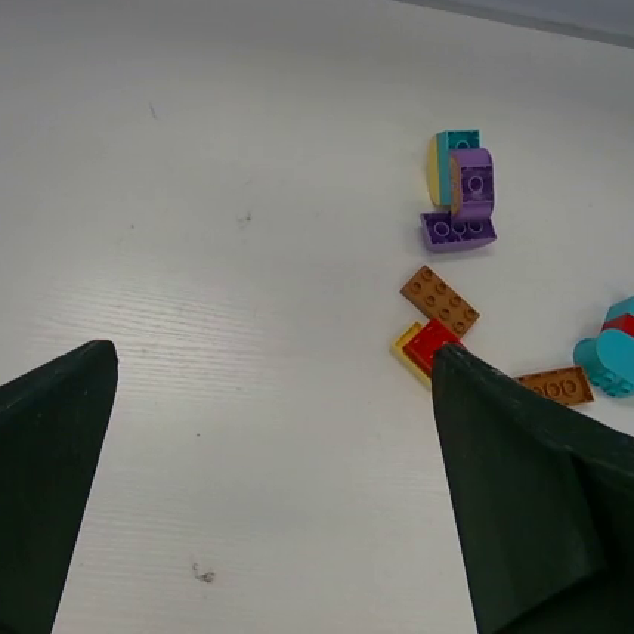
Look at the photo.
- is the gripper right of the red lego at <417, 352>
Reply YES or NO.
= NO
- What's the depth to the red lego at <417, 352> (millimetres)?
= 443
